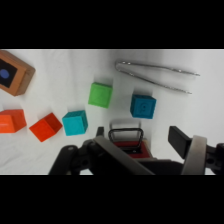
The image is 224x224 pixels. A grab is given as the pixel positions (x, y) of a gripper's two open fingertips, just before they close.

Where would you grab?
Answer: [[87, 91], [114, 97]]

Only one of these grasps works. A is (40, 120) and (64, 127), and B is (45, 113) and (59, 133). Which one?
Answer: B

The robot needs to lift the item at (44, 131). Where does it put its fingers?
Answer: [[41, 114], [53, 138]]

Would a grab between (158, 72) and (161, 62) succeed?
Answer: Yes

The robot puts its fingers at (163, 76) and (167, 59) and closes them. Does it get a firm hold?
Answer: Yes

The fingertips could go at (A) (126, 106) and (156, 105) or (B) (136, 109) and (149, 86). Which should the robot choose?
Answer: A

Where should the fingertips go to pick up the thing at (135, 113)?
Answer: [[126, 103], [156, 107]]

